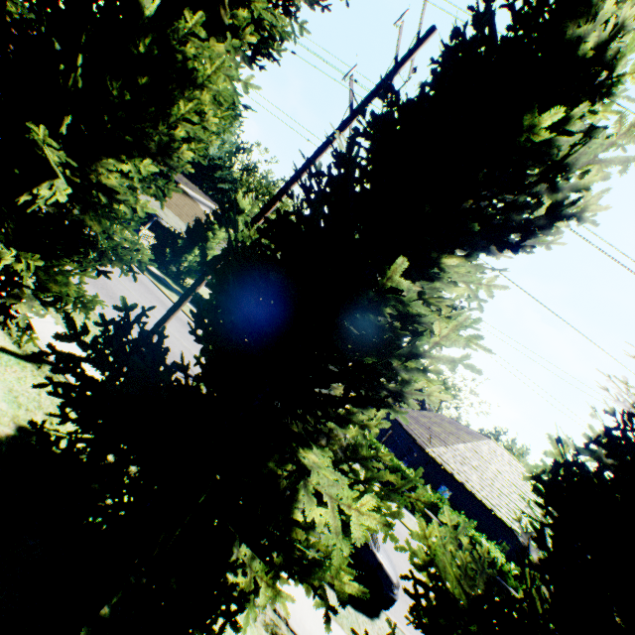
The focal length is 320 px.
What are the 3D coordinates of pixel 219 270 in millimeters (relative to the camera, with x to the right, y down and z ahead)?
(-1186, -572, 3854)

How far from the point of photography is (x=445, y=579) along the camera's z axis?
474 cm

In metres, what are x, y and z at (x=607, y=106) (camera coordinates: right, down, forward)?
(3.77, -2.74, 4.12)

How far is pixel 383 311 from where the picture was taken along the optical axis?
11.1 feet

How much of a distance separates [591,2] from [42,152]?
7415 mm

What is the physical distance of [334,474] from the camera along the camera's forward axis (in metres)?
2.91

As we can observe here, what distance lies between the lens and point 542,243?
14.3 feet

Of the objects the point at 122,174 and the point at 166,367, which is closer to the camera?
the point at 166,367

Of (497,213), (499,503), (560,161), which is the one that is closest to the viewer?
(560,161)

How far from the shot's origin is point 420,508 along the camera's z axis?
10.9 ft

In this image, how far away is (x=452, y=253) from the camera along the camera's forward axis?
3.87m

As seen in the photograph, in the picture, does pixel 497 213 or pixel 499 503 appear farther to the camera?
pixel 499 503

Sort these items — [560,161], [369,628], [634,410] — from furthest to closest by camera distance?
[369,628]
[634,410]
[560,161]

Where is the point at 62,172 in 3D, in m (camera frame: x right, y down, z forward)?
(-3.97, -2.26, 4.94)

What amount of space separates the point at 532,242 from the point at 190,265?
26261mm

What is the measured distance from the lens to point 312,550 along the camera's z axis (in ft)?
12.2

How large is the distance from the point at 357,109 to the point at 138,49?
3420mm

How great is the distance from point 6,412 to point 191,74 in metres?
6.26

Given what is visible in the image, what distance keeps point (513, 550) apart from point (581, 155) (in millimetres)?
27330

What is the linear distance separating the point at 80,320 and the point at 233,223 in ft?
26.8

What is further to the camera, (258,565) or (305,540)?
(305,540)

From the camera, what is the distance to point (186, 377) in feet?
10.1

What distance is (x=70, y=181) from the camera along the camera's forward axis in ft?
16.6
